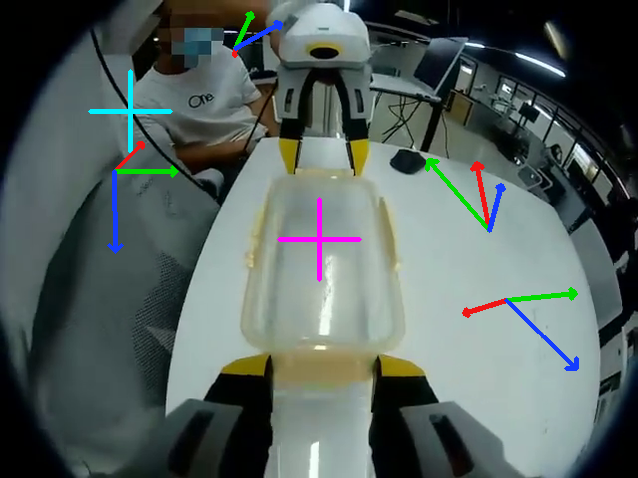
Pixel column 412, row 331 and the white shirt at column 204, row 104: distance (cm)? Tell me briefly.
Roughly 76.5 cm.
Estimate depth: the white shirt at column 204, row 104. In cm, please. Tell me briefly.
About 45.7 cm.
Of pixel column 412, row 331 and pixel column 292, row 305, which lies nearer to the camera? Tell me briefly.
Pixel column 292, row 305 sits closer.
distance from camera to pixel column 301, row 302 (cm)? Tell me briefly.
Depth: 19.3 cm.
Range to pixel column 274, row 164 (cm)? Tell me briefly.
Roughly 39.5 cm from the viewpoint.
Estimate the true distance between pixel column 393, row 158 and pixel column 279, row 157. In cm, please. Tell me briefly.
roughly 24.7 cm
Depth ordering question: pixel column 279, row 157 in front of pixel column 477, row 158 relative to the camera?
Yes.
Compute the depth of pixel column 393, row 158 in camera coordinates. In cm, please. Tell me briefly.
The camera is 41.1 cm from pixel column 393, row 158.
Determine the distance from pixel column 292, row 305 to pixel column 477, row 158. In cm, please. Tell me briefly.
Estimated: 328.7 cm.
